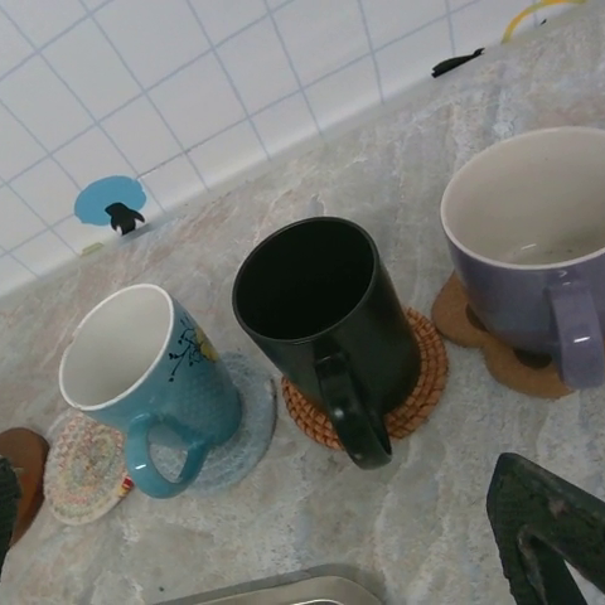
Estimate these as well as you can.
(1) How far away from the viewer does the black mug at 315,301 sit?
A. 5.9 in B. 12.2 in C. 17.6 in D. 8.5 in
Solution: B
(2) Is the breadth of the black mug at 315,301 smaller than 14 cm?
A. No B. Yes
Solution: B
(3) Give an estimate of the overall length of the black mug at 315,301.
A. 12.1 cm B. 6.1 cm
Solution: A
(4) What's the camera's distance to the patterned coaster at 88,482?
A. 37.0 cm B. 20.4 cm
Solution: A
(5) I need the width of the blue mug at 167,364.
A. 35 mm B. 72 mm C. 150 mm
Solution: B
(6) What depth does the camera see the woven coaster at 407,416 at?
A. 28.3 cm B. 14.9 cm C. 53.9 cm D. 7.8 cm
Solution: A
